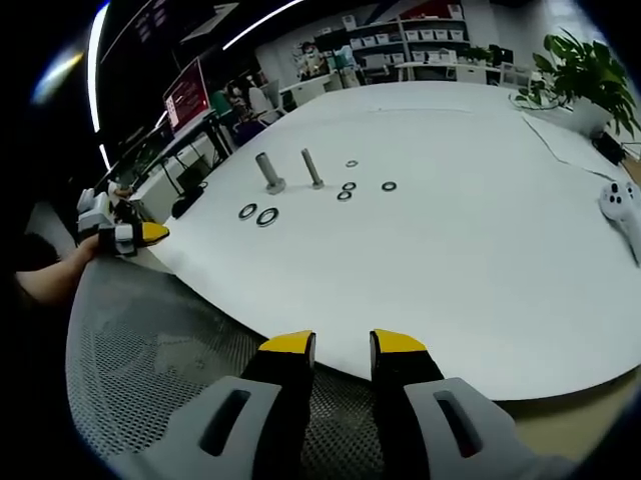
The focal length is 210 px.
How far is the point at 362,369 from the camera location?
0.418 ft

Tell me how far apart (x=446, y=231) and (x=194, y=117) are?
2.851ft

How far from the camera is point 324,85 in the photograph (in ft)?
10.36

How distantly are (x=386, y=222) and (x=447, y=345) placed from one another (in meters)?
0.13

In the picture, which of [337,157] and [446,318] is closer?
[446,318]

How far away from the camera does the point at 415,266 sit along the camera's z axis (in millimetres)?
170

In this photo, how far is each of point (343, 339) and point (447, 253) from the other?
114 mm

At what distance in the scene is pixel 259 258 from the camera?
23.5cm

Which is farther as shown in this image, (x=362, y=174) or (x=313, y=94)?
(x=313, y=94)

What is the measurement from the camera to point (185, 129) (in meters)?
0.63

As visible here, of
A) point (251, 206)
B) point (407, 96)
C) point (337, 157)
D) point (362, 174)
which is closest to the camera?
point (362, 174)

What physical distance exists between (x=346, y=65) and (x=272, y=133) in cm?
364.5

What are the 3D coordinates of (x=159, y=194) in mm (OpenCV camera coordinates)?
(-1604, -415, 1447)

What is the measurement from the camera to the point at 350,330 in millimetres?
151

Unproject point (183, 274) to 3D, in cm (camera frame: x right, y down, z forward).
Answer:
(-23.2, 5.5, 26.8)

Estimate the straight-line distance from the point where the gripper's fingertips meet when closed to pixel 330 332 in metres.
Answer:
0.03

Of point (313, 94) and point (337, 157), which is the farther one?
point (313, 94)

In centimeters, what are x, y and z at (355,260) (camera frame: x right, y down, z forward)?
(2.1, 2.0, 19.4)

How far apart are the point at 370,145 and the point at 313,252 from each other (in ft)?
0.78

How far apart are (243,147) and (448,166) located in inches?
25.72

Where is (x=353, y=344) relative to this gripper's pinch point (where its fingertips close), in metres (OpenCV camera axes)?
(0.004, 0.023, 0.015)

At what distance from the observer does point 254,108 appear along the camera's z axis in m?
1.89

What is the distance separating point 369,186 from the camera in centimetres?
26.3

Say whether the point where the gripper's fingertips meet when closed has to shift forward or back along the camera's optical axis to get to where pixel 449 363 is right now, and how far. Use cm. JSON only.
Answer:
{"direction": "back", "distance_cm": 1.8}

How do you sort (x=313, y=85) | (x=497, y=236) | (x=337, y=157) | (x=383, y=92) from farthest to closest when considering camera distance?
(x=313, y=85) → (x=383, y=92) → (x=337, y=157) → (x=497, y=236)

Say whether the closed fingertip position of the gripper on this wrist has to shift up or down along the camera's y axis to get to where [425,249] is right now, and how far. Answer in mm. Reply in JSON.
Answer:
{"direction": "up", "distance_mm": 46}

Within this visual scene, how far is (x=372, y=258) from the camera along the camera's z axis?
7.45 inches
